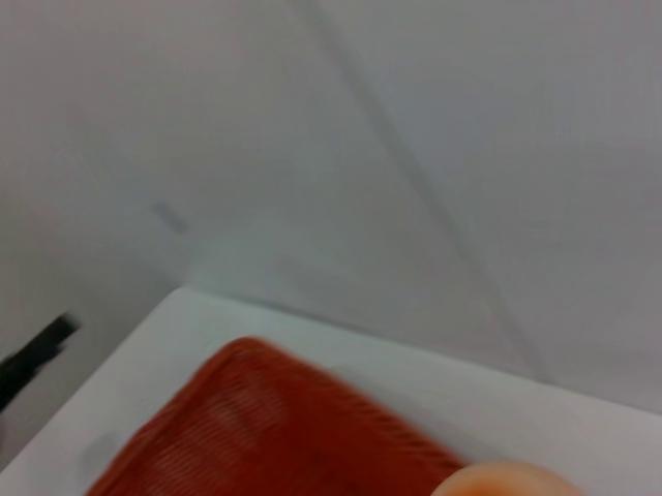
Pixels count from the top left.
At what distance from the camera does the basket at 269,429 appear (mm)? No need to be exact. Don't use digits. Five hundred seventy-six millimetres.
From where this photo was taken, how far away is pixel 571,370 (mm)? No need to be exact. Don't use digits. Four hundred eighty-two millimetres.
Pixel 188,390 is how far from the camera (mm)? No need to be exact. Don't use digits. Five hundred thirty-one millimetres.
Work out how far pixel 545,161 is from the camera's viewpoint. Use mm. No need to be exact. Don't use digits. Three hundred twenty-one millimetres.
I need to know which is nearer the camera, pixel 8,61 or pixel 41,247. Pixel 8,61.
Is pixel 42,186 more in the foreground than pixel 28,422? Yes.
Determine the distance from the basket at 269,429 to pixel 28,422. Use mm. No need to be exact. Don't use digits. Eight hundred eleven millimetres.
